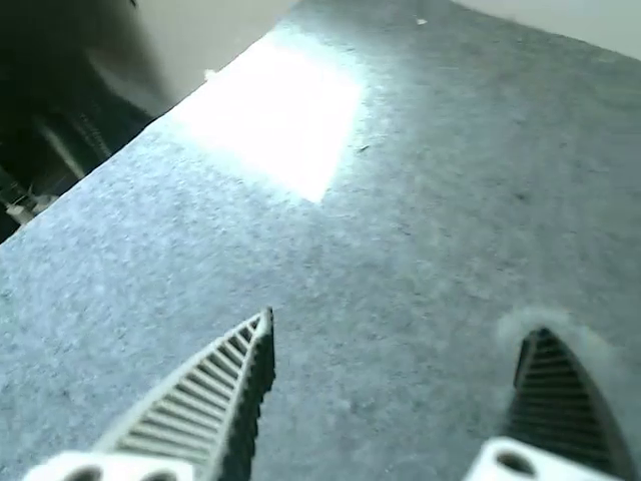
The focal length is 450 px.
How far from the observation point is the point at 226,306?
283 mm

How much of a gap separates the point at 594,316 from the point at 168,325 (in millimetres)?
248

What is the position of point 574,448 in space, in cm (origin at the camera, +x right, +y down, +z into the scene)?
(4.4, 3.5, 7.7)

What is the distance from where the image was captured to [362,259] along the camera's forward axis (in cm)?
28.6

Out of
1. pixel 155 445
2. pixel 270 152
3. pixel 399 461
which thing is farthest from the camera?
pixel 270 152

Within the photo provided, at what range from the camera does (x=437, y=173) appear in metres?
0.301

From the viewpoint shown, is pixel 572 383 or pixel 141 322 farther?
pixel 141 322

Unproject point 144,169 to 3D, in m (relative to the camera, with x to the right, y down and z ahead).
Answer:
(-0.117, -0.047, 0.320)

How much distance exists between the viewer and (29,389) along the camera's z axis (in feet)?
0.879

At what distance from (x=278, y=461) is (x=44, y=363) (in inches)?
5.94

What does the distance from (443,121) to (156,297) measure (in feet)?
0.733

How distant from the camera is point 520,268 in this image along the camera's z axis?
0.888 feet

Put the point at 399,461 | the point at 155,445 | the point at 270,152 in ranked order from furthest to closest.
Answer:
the point at 270,152 → the point at 399,461 → the point at 155,445

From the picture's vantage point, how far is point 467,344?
25.6cm

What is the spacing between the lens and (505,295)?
0.869 feet

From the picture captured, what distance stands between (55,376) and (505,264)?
27.4 cm

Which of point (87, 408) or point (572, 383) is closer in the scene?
point (572, 383)

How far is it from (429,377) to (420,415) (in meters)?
0.020

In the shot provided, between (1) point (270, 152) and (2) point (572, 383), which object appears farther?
(1) point (270, 152)

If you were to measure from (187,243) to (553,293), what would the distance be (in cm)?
22.5

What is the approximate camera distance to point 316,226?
30.2cm

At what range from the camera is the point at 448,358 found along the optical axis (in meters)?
0.254

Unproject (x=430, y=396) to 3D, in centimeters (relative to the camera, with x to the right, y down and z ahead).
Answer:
(6.4, 8.6, 24.7)
